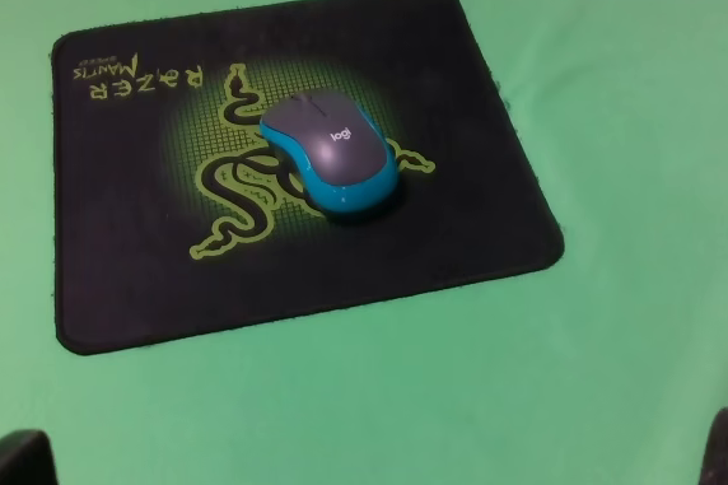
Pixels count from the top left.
The approach depth from the fingertips to the mouse is about 31 cm.
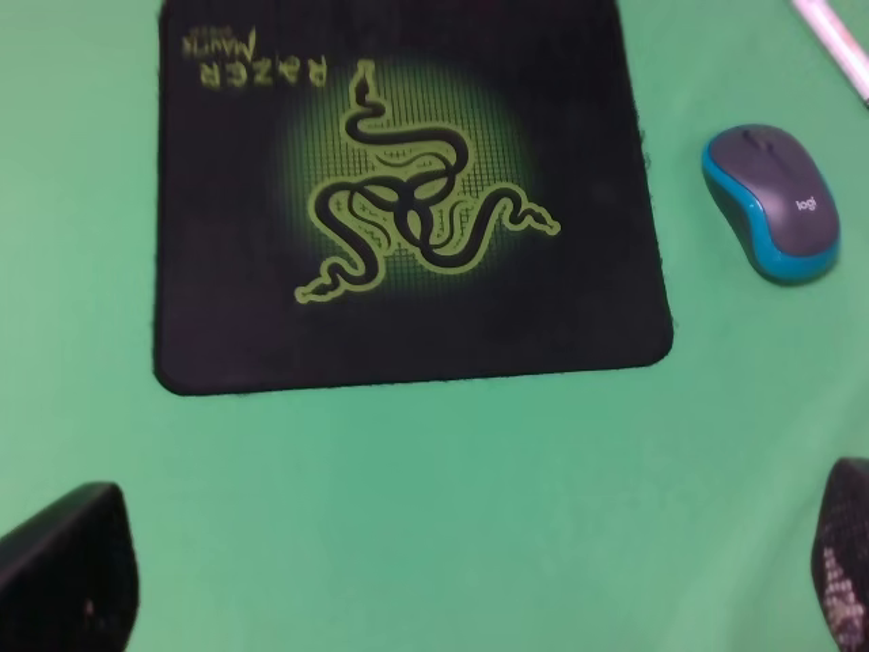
The approach depth from the fingertips to the mouse is about 34 cm.
